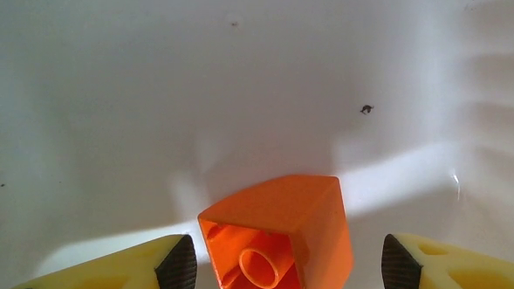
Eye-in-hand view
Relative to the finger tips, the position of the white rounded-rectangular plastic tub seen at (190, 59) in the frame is higher.
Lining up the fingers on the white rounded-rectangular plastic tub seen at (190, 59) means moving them 2.7 centimetres left and 4.7 centimetres up.
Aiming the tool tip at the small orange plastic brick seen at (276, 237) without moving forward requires 0.3 centimetres left and 0.7 centimetres up.
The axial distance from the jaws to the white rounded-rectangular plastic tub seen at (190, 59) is 2.3 centimetres.
